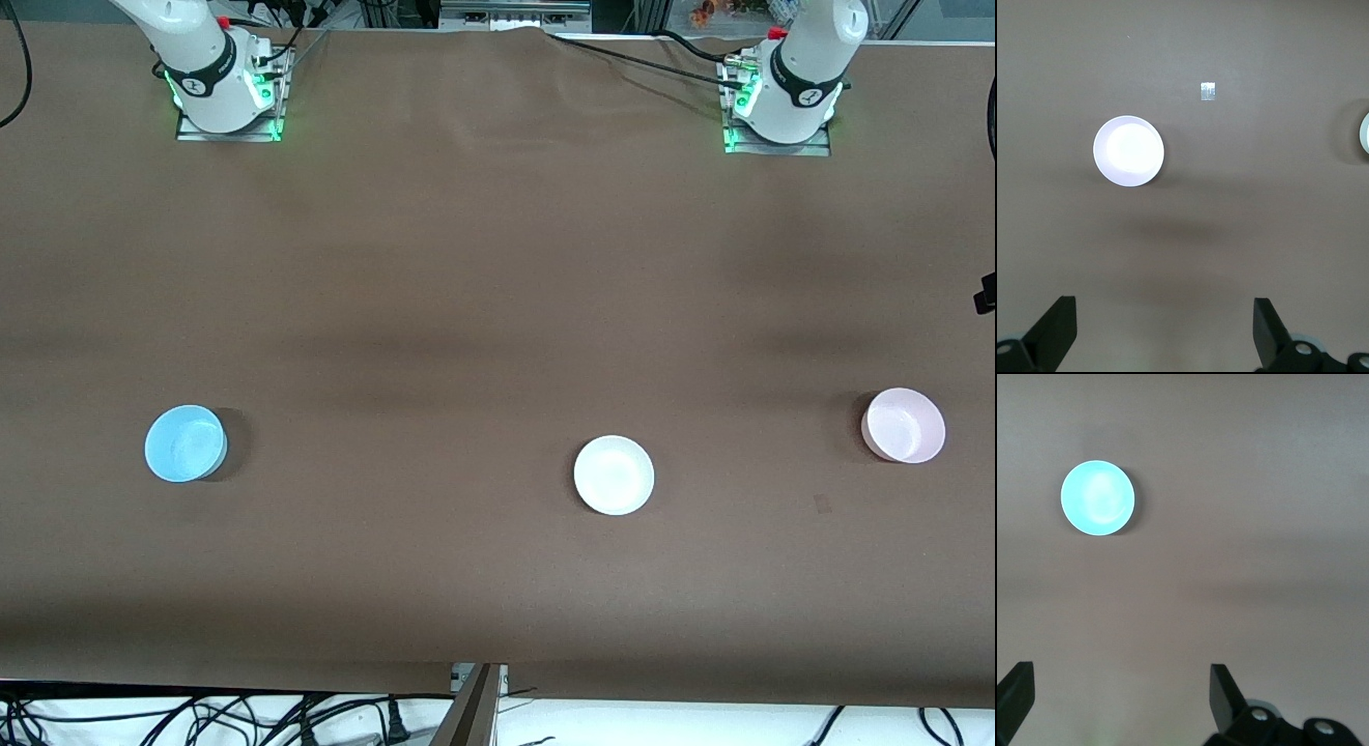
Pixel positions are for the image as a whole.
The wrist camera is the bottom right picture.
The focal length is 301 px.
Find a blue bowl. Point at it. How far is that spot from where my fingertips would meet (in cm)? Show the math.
Where the fingertips would meet: pixel (1125, 670), depth ≈ 16.4 cm
Blue bowl: pixel (1098, 497), depth ≈ 52.6 cm
Forward = object depth − fingertip depth = 52.6 − 16.4 = 36.2 cm
Right of the fingertips ≈ -7.1 cm
Down from the fingertips ≈ -17.1 cm
Distance = √(forward² + right² + down²) = √(36.2² + (-7.1)² + (-17.1)²) = 40.7 cm
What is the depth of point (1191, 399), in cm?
47.9
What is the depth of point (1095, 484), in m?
0.520
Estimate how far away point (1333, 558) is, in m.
0.536
